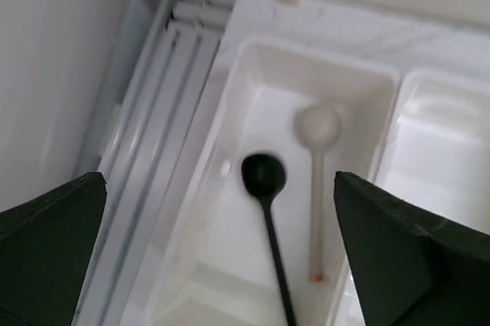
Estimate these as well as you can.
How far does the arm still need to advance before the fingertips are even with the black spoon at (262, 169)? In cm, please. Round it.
13 cm

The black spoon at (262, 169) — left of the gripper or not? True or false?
false

